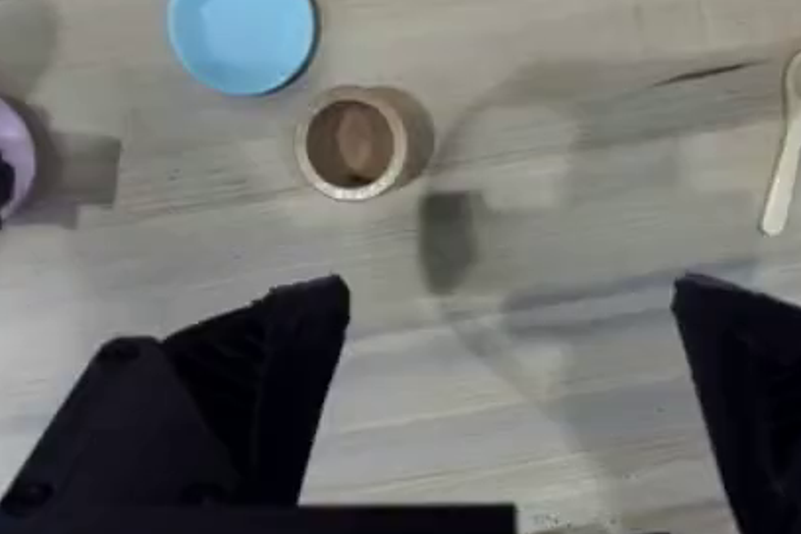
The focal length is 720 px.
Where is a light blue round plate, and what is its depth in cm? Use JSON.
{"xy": [242, 18], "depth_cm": 40.2}
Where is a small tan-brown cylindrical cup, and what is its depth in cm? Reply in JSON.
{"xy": [364, 132], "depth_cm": 38.0}
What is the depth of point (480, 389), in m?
0.436
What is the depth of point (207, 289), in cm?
42.3
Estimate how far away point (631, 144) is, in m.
0.423
